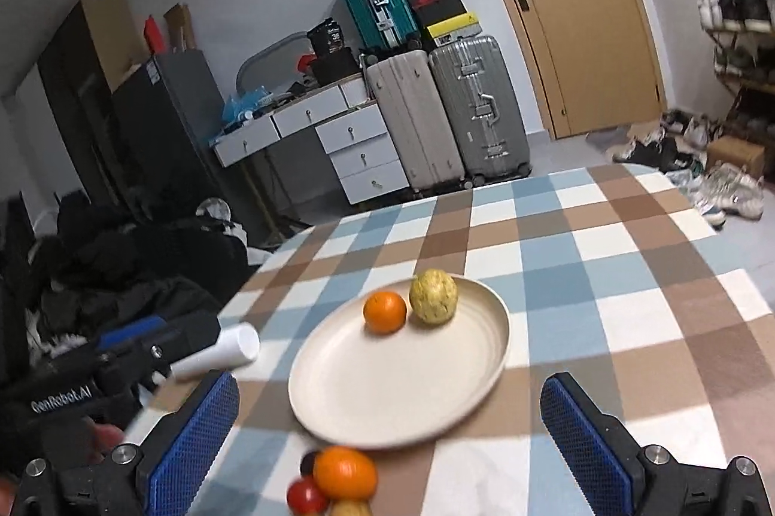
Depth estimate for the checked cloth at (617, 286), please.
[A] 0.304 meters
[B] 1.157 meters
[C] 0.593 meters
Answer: A
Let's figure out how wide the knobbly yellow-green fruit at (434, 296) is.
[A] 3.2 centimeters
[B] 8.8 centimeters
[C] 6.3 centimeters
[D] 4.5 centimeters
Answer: D
